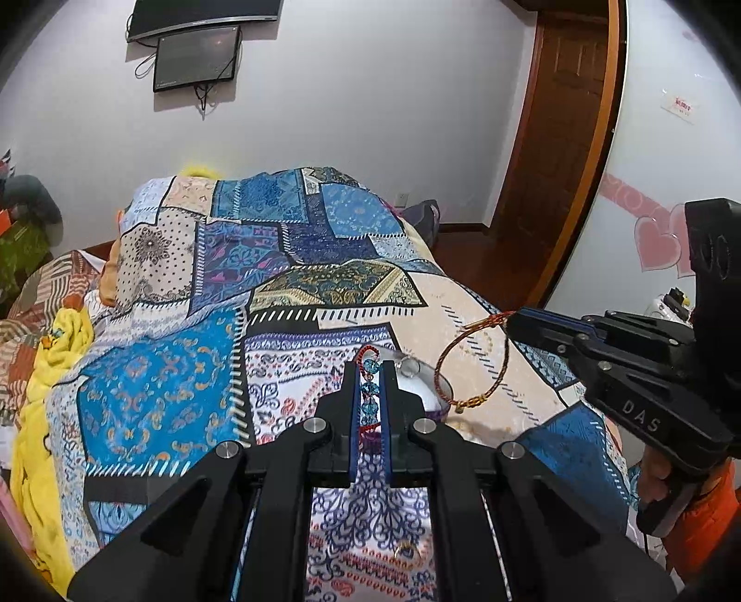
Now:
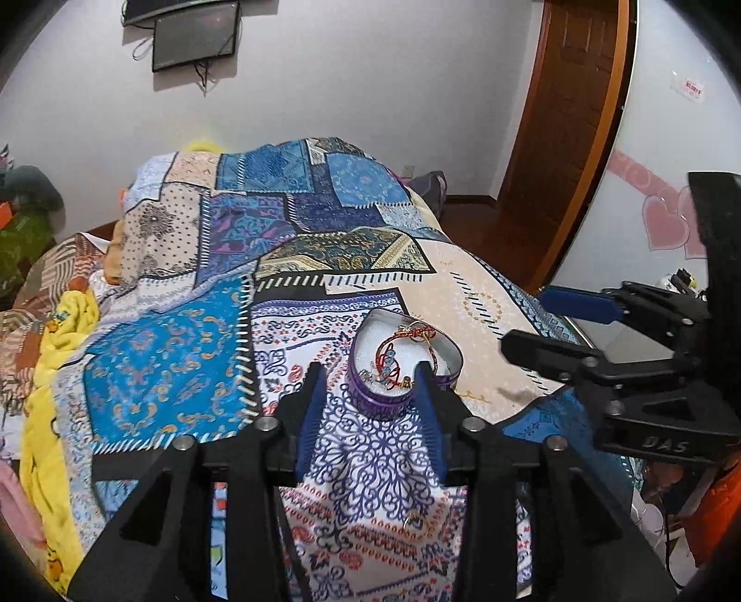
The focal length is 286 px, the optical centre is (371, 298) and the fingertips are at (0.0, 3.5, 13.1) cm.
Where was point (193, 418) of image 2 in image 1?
[187, 447]
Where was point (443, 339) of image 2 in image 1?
[434, 374]
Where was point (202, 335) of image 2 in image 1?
[196, 365]
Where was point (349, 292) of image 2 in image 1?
[341, 326]
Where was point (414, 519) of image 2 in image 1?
[405, 549]
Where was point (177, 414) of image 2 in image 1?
[171, 442]
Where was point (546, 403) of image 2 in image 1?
[536, 433]
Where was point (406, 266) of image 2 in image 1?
[398, 301]
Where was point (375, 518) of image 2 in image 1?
[367, 548]
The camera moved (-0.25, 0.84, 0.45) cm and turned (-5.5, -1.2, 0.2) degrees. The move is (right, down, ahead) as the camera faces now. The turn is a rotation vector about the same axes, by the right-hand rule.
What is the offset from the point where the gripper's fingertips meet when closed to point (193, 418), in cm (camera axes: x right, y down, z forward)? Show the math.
Match in image 1: (187, 447)
Lens distortion: too large to triangulate
Estimated depth ≈ 18.5 cm
Right of the camera ≈ -14.5 cm
Down from the camera ≈ 9.8 cm
Offset = (right, down, depth) - fingertips = (-14.5, 9.8, 18.5) - (0.0, 3.5, 13.1) = (-14.5, 6.3, 5.4) cm
Between the fingers? no
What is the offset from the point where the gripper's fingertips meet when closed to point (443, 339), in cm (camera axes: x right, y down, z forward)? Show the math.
Match in image 1: (434, 374)
Lens distortion: small
With the camera's turn undone = (434, 374) rotated by (5.5, 1.2, -0.2) degrees = (439, 345)
Disparity in y = 345 - 339 = 6 px, too small to triangulate
Estimated depth ≈ 25.5 cm
Right of the camera ≈ 6.7 cm
Down from the camera ≈ 3.7 cm
Offset = (right, down, depth) - fingertips = (6.7, 3.7, 25.5) - (0.0, 3.5, 13.1) = (6.7, 0.2, 12.4) cm
Between the fingers? no
